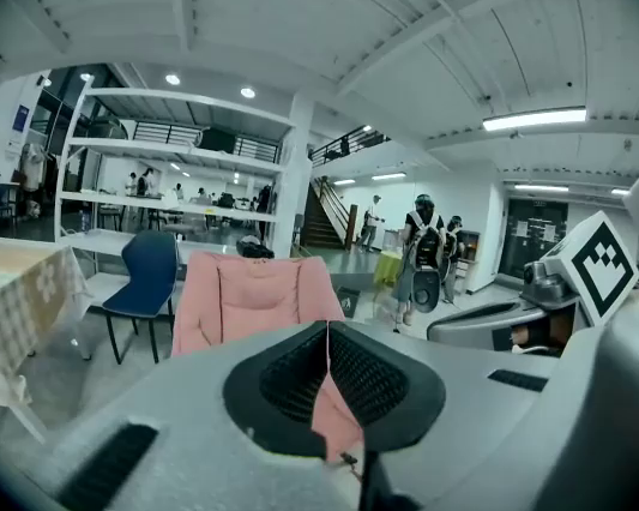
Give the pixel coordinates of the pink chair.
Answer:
(257,293)

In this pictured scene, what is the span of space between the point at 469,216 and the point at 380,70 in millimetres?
3137

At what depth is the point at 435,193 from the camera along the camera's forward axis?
3415mm

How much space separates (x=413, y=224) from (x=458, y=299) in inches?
80.61

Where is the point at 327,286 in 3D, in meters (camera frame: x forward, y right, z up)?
(0.836, 0.038, -0.142)

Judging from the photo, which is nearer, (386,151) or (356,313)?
(356,313)

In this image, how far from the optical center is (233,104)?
99.5 cm

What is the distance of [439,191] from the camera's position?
334.8cm

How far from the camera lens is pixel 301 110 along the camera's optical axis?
162.7 centimetres

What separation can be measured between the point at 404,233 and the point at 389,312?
3.397 feet

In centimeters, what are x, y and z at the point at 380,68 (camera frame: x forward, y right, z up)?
(124.9, 64.1, 195.3)

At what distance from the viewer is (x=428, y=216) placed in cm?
167.8

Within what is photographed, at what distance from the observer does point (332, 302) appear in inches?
31.08

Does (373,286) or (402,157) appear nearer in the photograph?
(373,286)

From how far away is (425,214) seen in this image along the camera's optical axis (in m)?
1.691

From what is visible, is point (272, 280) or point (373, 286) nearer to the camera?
point (272, 280)

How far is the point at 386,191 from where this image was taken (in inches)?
173.74

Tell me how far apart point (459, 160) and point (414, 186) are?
1209 millimetres
